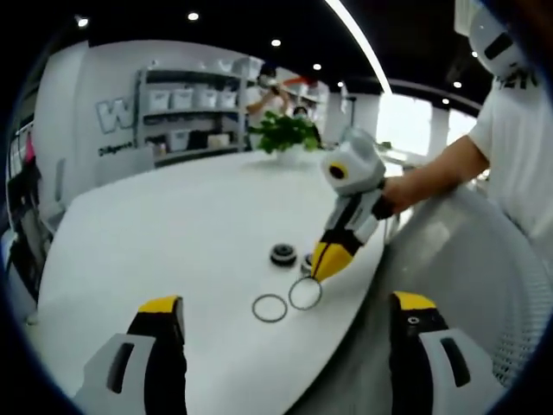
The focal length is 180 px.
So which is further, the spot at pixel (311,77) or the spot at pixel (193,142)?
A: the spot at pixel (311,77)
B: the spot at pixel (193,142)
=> A
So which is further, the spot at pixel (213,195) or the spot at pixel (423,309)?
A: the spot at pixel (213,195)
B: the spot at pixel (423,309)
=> A
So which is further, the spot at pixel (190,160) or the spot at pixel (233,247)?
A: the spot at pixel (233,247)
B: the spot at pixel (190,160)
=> B
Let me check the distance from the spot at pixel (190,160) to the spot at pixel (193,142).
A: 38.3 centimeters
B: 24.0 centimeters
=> A
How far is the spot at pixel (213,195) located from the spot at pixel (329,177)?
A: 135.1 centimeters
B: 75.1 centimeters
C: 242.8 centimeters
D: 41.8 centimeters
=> D
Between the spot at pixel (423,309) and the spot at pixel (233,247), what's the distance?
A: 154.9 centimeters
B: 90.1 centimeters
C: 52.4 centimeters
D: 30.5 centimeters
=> D
